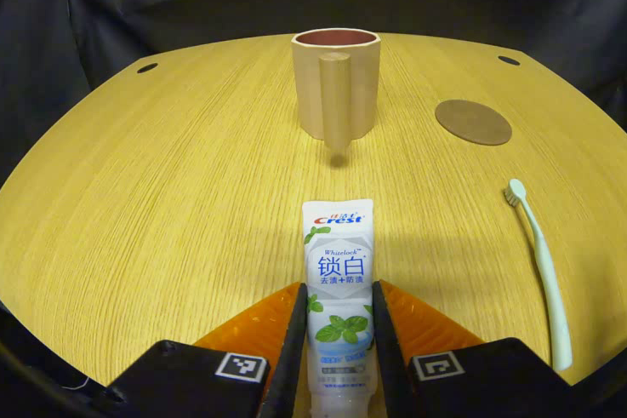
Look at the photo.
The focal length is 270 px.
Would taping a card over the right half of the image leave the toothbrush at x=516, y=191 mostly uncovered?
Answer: No.
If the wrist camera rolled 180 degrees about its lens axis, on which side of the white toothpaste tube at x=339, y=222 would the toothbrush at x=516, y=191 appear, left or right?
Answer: Left.
